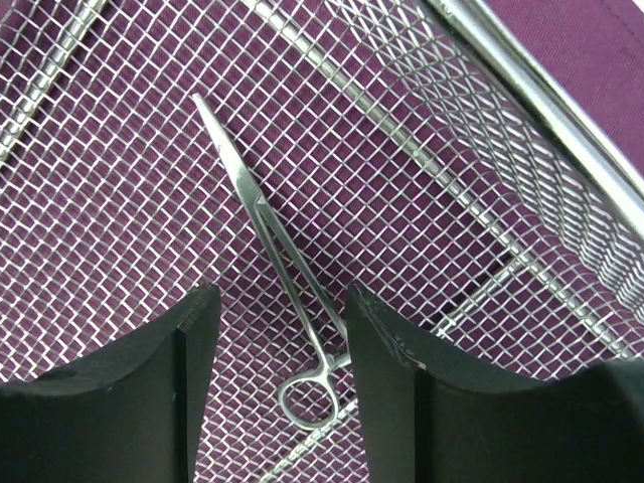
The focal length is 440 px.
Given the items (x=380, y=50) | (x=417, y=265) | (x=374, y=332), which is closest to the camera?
(x=374, y=332)

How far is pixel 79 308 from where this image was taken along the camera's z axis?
157 millimetres

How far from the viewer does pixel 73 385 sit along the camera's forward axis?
0.062 metres

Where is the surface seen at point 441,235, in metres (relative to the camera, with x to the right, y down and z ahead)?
(0.039, -0.002, 0.149)

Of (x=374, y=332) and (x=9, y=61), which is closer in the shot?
(x=374, y=332)

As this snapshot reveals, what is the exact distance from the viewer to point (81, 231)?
148 mm

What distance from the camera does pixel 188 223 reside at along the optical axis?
5.82 inches

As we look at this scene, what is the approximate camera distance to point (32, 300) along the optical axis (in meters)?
0.155

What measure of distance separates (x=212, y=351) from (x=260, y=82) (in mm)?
83

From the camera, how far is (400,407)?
0.251ft

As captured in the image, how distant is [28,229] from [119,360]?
96 millimetres

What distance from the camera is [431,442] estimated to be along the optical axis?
0.062 m

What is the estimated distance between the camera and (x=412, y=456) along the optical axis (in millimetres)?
70

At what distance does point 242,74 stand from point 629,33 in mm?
112

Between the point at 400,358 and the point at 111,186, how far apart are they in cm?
11.0

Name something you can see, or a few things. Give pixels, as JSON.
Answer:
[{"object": "wire tray", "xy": [571, 141]}]

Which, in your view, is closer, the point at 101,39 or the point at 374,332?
the point at 374,332

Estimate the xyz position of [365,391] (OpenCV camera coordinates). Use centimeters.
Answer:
(1.1, 3.7, 10.8)
